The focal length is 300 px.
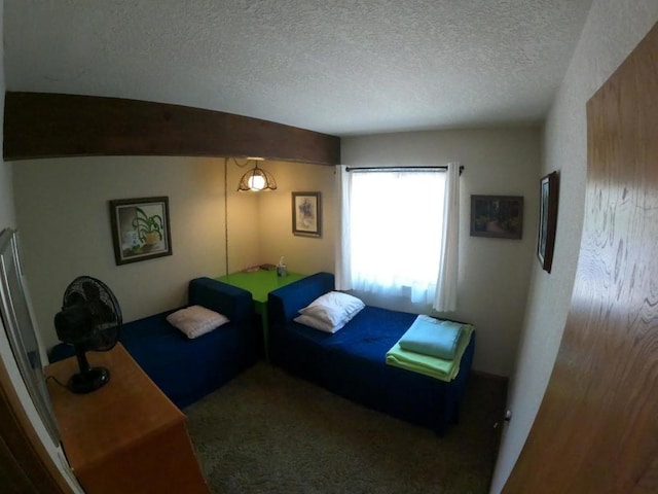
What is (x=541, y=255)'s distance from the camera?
1.69 m

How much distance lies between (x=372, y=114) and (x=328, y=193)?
149 centimetres

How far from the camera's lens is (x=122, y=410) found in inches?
53.4

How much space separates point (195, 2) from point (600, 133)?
1004mm

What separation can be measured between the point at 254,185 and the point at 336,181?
3.14 ft

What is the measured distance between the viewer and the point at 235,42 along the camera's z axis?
3.18 feet

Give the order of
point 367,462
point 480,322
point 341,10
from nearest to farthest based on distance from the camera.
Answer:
point 341,10
point 367,462
point 480,322

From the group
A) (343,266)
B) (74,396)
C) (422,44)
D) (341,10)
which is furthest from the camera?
(343,266)

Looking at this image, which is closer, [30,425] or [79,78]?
[30,425]

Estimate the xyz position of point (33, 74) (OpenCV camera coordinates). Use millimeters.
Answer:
(-1120, -653, 1133)

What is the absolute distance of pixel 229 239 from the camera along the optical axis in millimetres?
3855

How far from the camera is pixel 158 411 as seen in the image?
1.34m

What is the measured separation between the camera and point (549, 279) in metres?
1.44

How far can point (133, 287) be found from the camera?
9.91 ft

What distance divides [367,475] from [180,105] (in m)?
2.55

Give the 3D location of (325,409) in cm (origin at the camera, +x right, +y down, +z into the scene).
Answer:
(-3, 137, 254)

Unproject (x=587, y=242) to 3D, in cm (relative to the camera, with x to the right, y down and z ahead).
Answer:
(63, -1, 72)

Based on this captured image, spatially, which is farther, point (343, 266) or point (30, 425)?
point (343, 266)

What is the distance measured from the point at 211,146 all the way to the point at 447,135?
2.07m

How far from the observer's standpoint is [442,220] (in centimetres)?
277

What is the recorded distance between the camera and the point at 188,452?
52.9 inches

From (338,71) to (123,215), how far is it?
2.64 m

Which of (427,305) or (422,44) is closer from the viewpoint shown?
(422,44)
